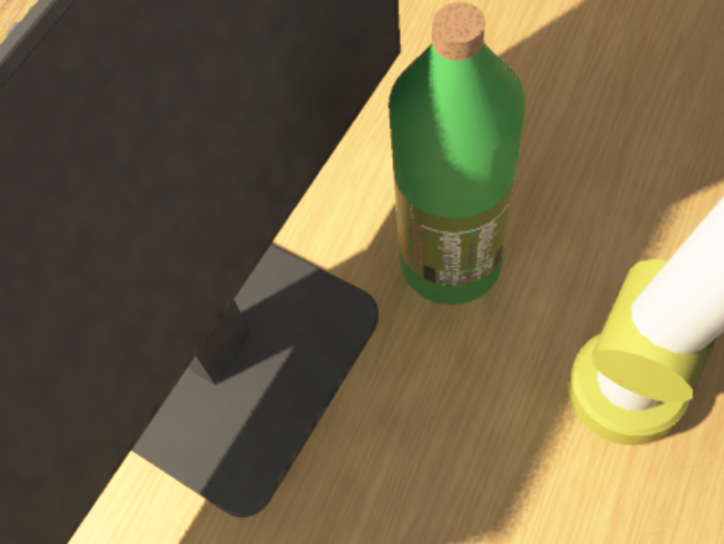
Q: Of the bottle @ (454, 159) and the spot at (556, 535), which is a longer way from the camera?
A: the spot at (556, 535)
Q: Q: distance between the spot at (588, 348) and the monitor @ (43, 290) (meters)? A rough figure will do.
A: 0.44 metres
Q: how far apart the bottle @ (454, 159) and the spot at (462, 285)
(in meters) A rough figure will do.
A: 0.19 metres
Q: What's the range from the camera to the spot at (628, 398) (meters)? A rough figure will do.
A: 0.69 metres
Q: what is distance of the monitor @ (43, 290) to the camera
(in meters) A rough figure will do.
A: 0.46 metres
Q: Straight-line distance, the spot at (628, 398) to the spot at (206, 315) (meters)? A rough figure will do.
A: 0.31 metres
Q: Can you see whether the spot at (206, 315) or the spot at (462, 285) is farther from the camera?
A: the spot at (462, 285)
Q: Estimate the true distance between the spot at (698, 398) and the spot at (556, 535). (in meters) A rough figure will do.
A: 0.16 metres
